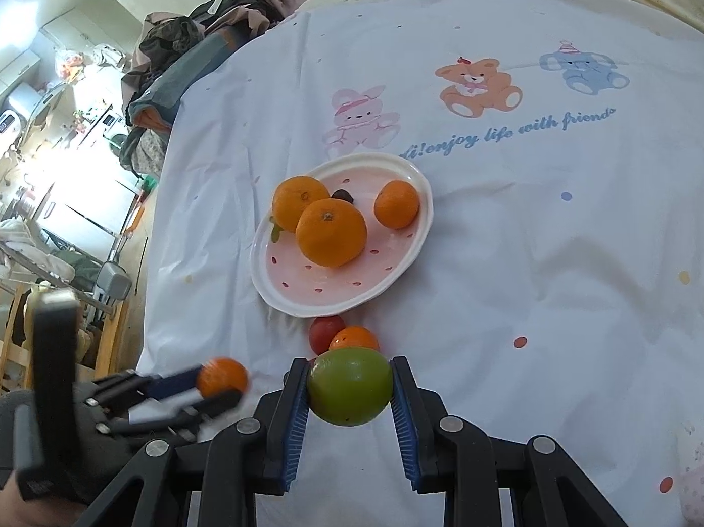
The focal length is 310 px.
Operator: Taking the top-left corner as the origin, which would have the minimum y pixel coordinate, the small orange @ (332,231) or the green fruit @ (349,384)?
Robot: the small orange
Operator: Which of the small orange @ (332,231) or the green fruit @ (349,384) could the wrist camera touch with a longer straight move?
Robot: the small orange
